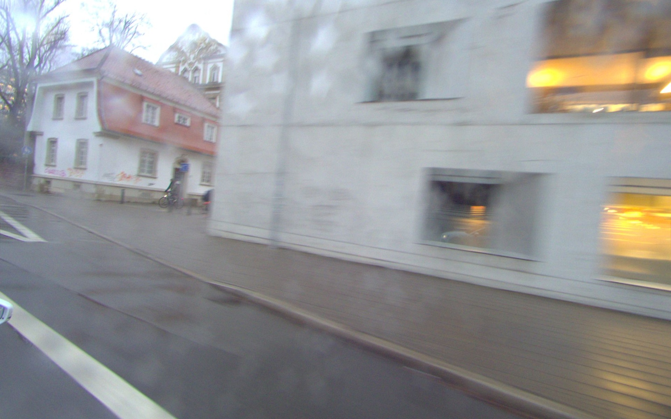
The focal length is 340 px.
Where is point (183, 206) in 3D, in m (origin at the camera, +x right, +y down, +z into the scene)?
(-10.76, -0.82, 24.16)

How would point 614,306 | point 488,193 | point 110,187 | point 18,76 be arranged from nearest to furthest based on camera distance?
1. point 614,306
2. point 488,193
3. point 110,187
4. point 18,76

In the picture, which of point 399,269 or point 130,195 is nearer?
point 399,269

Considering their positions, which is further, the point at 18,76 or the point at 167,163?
the point at 18,76

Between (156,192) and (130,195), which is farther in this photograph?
(156,192)

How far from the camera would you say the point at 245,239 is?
11.7 m

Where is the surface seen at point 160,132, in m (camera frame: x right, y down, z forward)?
(-13.16, -6.20, 25.75)

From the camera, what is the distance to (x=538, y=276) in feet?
25.4

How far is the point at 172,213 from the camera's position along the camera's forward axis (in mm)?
19679

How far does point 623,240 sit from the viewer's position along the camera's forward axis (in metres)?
7.52

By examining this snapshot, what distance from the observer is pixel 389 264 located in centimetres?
932

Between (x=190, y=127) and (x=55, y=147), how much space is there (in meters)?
9.36

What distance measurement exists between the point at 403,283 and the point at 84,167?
81.8 ft

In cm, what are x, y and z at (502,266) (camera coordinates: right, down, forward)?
(389, 107, 809)

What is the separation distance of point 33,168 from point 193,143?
11668mm

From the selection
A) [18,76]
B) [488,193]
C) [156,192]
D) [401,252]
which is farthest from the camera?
[18,76]

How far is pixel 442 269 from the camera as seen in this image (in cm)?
868

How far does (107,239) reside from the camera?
33.8 ft

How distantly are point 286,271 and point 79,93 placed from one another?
24717mm

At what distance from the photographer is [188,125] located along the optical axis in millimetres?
28069

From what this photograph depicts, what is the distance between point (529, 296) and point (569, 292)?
780 mm

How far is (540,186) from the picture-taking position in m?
7.84

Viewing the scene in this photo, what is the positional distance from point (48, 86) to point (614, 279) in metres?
33.7
